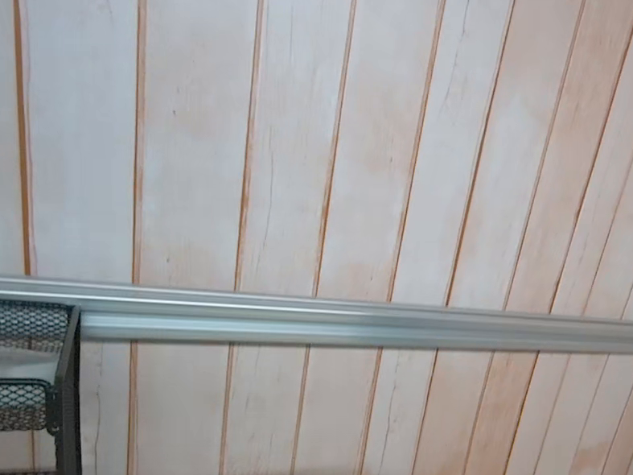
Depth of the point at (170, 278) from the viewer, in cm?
~46.8 centimetres
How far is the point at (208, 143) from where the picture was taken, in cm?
~45.3 centimetres
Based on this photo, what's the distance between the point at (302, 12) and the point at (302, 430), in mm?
~333 millimetres
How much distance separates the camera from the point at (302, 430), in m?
~0.523 metres
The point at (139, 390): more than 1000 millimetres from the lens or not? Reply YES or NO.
NO
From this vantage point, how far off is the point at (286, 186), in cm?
~47.1 centimetres
